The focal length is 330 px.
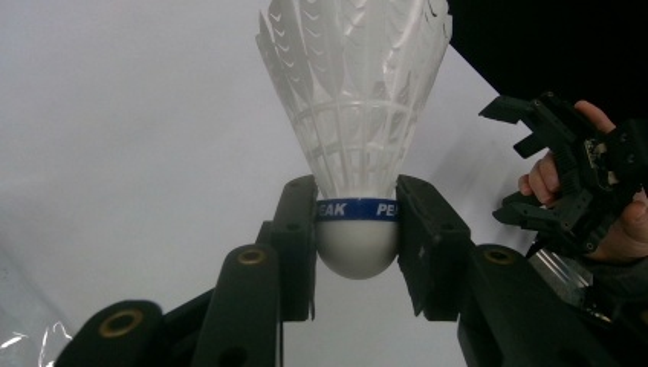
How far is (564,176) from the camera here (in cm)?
28.9

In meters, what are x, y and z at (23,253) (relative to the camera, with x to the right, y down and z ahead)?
(-0.194, 0.046, 0.213)

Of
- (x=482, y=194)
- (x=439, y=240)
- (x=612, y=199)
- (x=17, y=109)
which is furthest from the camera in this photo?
(x=482, y=194)

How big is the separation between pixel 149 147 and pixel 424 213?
251 mm

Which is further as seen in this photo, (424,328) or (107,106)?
(424,328)

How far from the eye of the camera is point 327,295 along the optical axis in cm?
27.6

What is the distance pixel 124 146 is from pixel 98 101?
0.044 meters

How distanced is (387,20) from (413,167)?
11.55 inches

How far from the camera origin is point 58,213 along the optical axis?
228mm

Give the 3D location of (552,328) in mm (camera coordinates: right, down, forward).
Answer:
(36, 23, 51)

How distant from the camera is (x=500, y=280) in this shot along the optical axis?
62 mm

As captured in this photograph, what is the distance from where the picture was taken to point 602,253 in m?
0.320

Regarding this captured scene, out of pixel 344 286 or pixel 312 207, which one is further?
pixel 344 286

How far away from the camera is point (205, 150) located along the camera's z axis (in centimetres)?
28.3

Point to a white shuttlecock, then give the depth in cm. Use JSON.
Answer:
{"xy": [356, 115], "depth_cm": 8.5}

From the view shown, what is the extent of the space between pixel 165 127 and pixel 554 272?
1.392ft

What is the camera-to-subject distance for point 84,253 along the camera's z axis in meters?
0.225

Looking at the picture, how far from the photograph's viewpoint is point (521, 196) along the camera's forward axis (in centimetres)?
33.9
